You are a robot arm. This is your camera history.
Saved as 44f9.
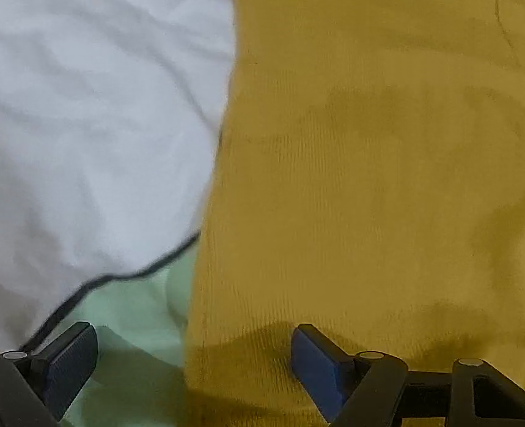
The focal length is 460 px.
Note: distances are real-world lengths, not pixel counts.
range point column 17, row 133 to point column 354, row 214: 15.4cm
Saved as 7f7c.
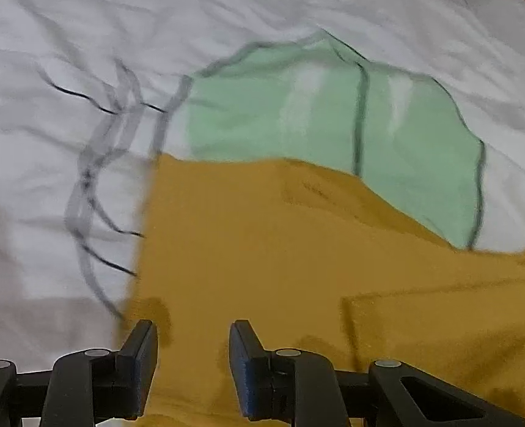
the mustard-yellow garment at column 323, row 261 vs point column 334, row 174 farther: Point column 334, row 174
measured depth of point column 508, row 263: 27.3cm
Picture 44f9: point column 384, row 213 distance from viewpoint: 18.9cm
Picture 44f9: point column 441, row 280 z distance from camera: 17.7cm
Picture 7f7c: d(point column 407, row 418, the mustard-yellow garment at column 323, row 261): 17.1cm
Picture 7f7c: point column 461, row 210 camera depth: 30.3cm
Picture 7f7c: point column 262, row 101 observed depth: 30.3cm
